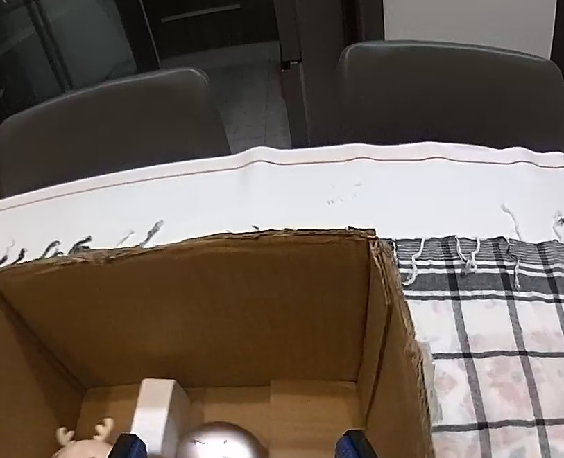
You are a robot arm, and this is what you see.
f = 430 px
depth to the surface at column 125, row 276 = 0.218 m
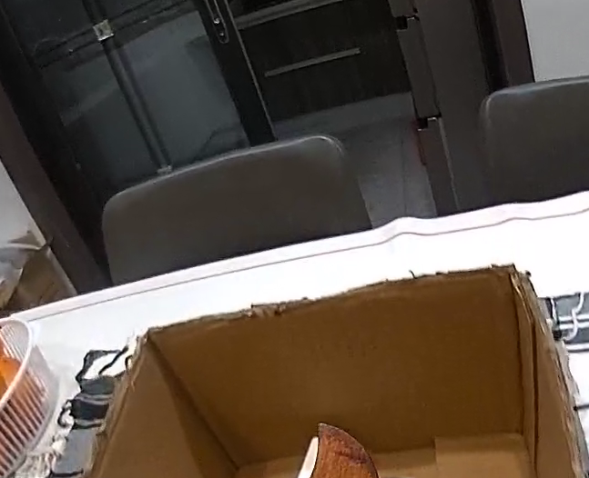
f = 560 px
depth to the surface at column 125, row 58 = 1.553 m
